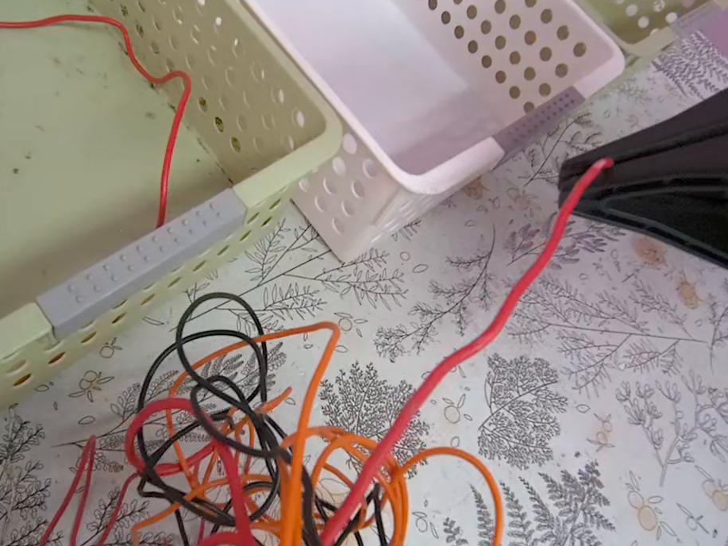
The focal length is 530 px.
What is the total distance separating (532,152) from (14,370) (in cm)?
36.6

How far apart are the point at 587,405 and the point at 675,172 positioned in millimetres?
182

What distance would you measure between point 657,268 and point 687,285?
2.4 centimetres

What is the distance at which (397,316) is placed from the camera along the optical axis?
0.307 meters

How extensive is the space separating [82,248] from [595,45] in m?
0.326

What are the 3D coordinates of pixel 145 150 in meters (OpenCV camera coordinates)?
(-0.124, -0.064, 0.285)

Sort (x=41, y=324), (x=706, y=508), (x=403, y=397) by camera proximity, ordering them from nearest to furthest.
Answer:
(x=41, y=324), (x=403, y=397), (x=706, y=508)

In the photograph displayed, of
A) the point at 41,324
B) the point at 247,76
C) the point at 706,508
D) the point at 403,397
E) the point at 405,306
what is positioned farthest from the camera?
the point at 706,508

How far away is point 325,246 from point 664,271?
0.850ft

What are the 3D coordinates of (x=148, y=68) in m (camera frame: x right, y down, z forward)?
(-0.132, -0.115, 0.308)

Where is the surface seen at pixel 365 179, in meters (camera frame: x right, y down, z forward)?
(-0.002, -0.040, 0.255)

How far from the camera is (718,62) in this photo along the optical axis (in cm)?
60.1

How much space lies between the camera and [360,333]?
11.49 inches

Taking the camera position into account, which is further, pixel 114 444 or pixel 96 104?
pixel 96 104

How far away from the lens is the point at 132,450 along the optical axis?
212 mm

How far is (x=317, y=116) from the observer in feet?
0.784

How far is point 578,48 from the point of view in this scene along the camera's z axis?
1.203 feet

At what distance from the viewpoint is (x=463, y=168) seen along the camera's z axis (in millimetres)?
254

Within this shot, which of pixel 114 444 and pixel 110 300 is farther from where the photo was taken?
pixel 114 444

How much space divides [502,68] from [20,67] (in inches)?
12.42

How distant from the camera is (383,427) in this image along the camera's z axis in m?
0.273

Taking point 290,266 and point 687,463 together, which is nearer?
point 290,266

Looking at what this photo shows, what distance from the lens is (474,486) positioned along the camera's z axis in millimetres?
279
